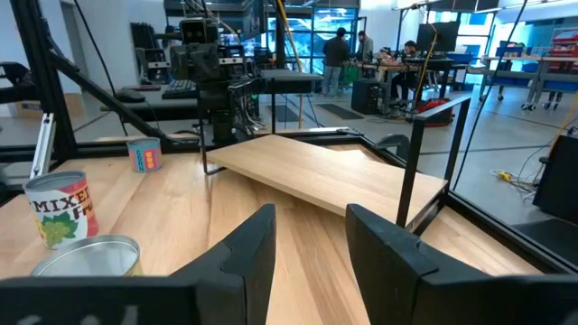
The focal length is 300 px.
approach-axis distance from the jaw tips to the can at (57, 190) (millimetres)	224
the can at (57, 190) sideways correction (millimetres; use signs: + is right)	-289
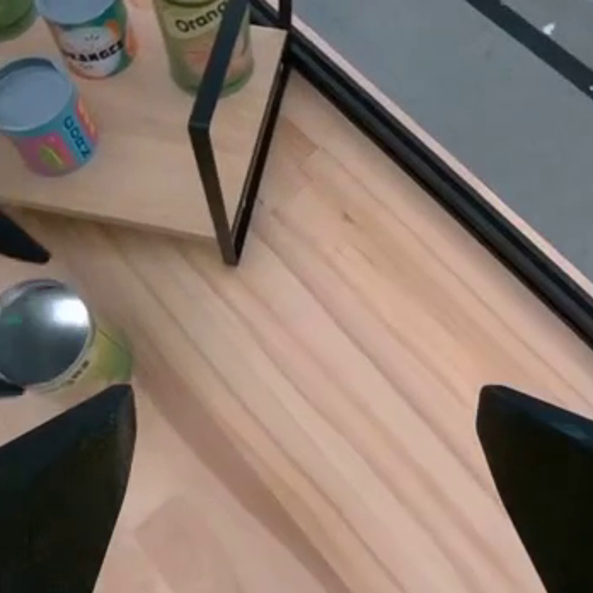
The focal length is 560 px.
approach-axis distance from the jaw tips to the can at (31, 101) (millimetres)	317
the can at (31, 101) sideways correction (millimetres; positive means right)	-173
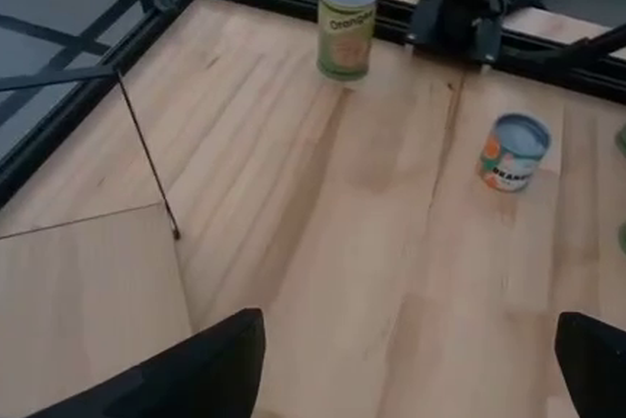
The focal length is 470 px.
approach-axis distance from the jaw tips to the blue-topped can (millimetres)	402
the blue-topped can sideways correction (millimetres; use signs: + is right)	134
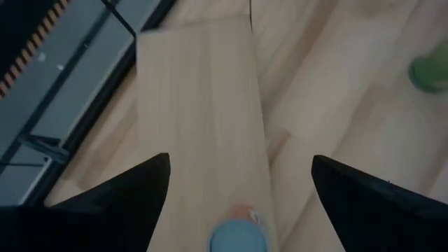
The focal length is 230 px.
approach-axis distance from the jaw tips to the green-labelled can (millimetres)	240
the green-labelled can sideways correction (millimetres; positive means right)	284
